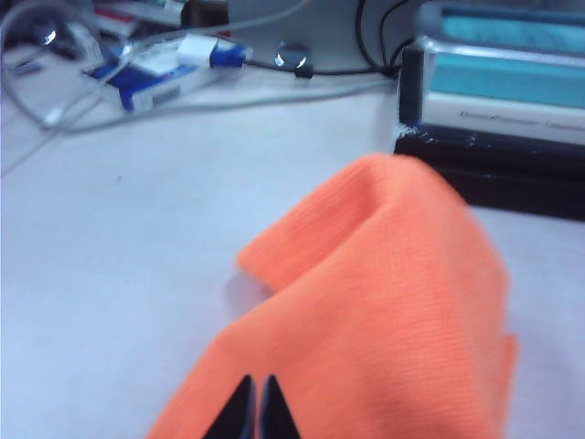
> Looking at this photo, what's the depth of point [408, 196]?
14.5 cm
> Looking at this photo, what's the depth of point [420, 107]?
35.8 cm
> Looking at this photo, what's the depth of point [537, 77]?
31.4 cm
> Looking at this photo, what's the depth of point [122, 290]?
26.4 cm
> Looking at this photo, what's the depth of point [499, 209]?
33.7 cm
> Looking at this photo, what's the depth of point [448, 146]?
32.6 cm
